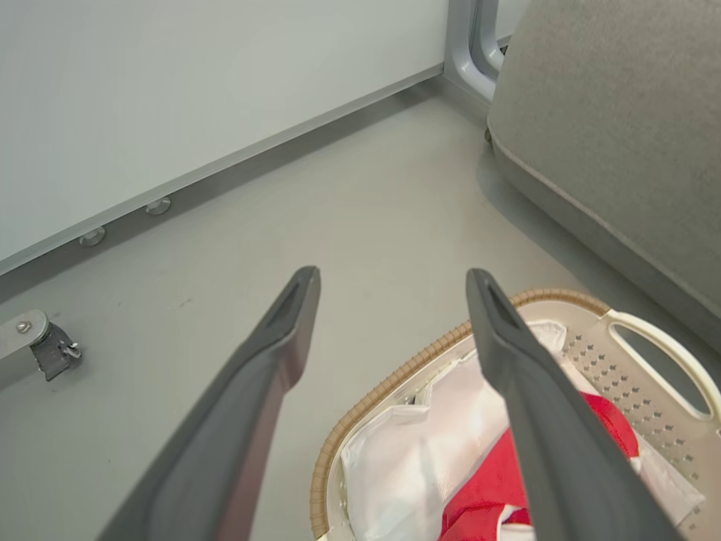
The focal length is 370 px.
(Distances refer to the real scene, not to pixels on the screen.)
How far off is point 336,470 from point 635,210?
14.12 inches

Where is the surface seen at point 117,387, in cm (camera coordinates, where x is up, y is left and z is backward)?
(-13.6, 28.3, -44.2)

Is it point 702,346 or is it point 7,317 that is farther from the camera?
point 7,317

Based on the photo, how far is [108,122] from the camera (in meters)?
0.420

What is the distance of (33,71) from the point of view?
350 mm

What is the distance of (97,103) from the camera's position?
1.310 feet

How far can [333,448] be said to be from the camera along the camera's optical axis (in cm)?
25.4

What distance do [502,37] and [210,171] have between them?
22.53 inches

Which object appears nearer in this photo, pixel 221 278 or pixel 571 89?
pixel 571 89

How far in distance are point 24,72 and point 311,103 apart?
0.326 metres

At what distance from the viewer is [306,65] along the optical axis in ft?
1.649

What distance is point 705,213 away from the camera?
0.288 meters

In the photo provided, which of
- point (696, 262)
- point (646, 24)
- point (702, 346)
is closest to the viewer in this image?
point (646, 24)

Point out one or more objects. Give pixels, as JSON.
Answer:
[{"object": "red cloth", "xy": [493, 481]}]

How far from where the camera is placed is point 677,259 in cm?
33.3

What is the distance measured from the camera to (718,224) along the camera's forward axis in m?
0.284

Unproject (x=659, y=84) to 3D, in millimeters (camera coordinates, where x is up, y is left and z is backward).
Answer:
(150, -242, -273)

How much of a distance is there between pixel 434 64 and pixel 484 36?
0.313ft
